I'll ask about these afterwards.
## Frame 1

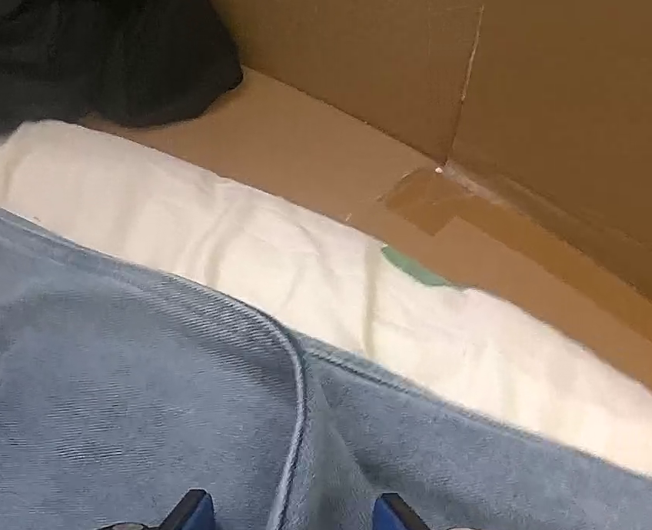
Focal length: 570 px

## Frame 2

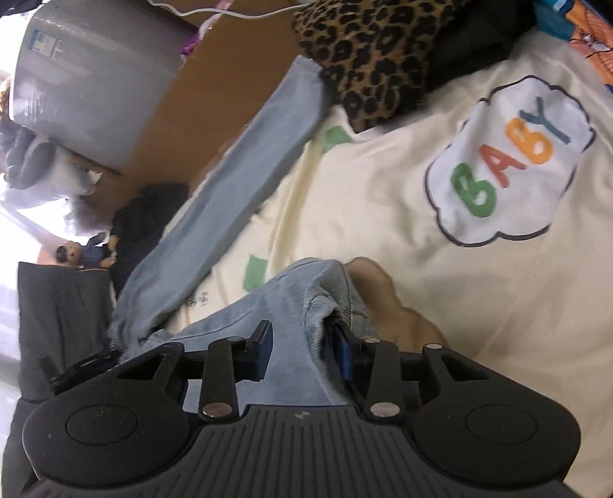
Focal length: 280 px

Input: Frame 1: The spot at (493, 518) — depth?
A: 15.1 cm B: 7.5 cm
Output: A
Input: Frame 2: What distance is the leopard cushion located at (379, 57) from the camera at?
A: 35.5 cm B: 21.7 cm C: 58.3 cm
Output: B
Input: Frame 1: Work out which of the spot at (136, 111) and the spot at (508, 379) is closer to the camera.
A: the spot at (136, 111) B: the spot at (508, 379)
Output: B
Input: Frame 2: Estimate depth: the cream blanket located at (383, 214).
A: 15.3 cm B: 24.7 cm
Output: B
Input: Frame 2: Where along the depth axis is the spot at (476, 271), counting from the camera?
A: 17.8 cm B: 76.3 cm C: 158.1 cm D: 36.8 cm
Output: A
